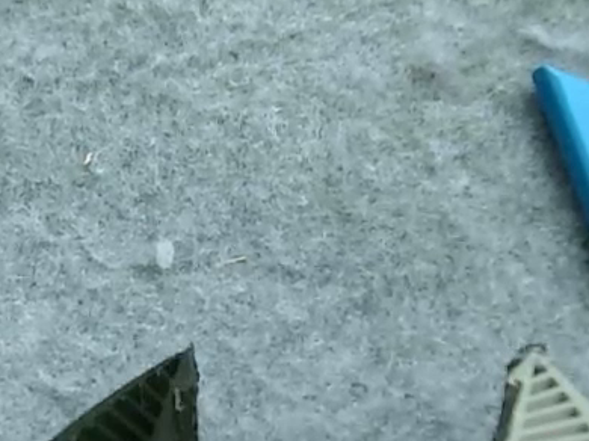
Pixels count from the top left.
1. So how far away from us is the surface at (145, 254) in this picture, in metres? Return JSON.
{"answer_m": 0.143}
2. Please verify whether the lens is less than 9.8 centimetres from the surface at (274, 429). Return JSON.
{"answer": false}
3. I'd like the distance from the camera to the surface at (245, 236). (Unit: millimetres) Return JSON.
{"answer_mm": 143}
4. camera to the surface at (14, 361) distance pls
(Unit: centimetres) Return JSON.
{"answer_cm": 14.2}
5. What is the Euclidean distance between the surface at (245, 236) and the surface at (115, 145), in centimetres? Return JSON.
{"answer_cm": 3.4}
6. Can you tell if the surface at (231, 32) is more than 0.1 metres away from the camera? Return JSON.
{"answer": true}
